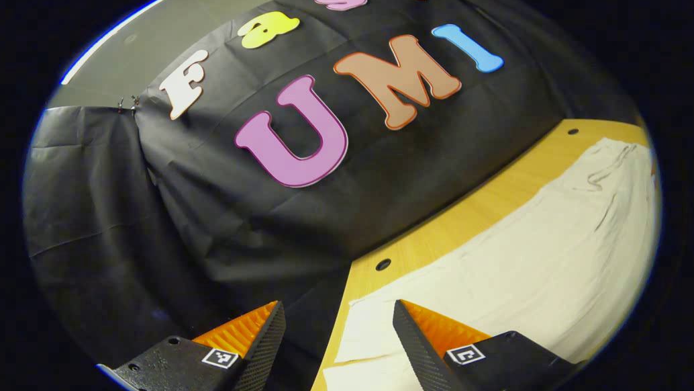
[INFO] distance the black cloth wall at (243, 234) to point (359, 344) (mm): 523
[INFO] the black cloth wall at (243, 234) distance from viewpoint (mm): 644
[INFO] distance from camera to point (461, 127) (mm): 566
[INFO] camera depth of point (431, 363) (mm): 59
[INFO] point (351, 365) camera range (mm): 269
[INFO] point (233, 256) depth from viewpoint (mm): 644
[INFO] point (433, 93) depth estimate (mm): 542
